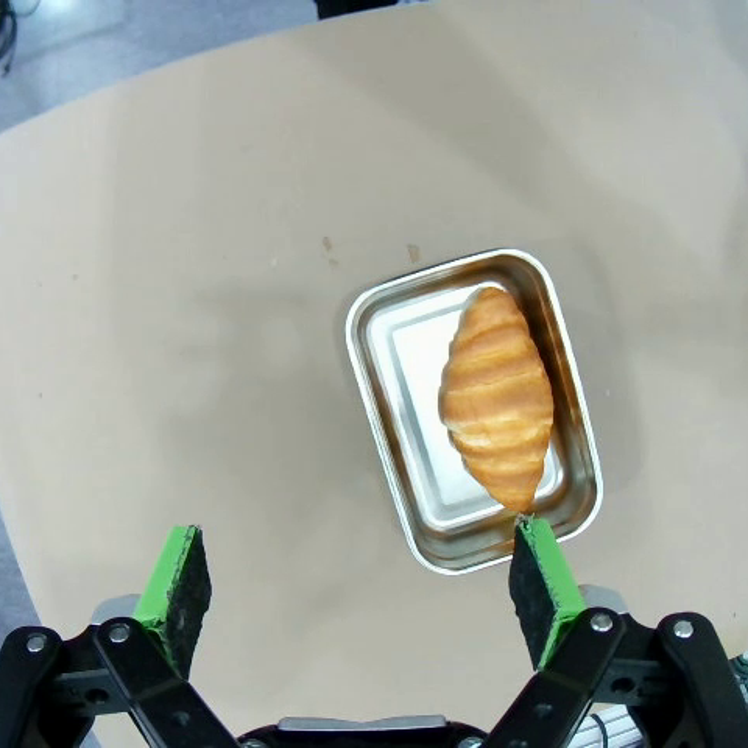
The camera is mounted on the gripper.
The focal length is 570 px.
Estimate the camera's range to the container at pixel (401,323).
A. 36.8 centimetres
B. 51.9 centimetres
A
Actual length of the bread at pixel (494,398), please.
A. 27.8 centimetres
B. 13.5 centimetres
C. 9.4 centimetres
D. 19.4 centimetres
B
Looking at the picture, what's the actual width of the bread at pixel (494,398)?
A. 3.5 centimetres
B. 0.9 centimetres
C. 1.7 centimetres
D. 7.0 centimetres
D
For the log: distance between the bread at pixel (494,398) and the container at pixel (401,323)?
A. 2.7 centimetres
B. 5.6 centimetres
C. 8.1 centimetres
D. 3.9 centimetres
C
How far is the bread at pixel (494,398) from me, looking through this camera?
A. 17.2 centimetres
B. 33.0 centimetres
B
